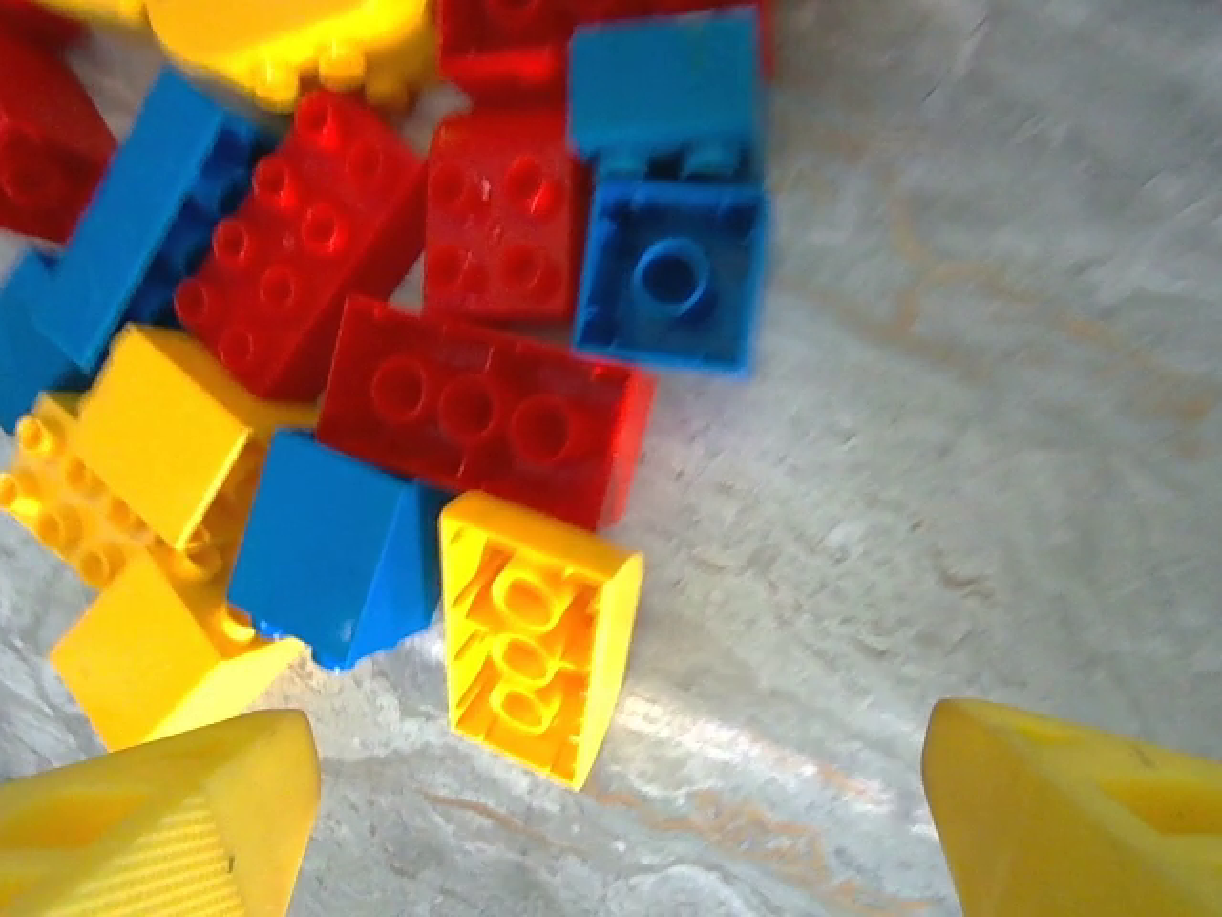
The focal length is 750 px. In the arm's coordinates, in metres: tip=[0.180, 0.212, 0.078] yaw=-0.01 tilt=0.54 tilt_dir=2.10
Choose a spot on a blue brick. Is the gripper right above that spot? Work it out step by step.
Blue brick: pixel (337, 572)
Going straight down, the gripper lands at: (711, 633)
Gap right in the picture ≈ -0.067 m
Gap up in the picture ≈ 0.015 m
Picture right, in the arm's axes = (cos(yaw), sin(yaw)) = (cos(-0.01), sin(-0.01)) = (1.000, -0.010)
Picture up, in the arm's axes = (-sin(yaw), cos(yaw)) = (0.010, 1.000)
Move = gap right * picture right + gap up * picture up = -0.067 * (1.000, -0.010) + 0.015 * (0.010, 1.000) = (-0.067, 0.016) m
New position = tip + move = (0.180, 0.212) + (-0.067, 0.016) = (0.113, 0.228) m
Distance to move = sqrt((-0.067)^2 + 0.016^2) = 0.069 m
Lined up (within 0.02 m)? 0.069 >= 0.02, so no
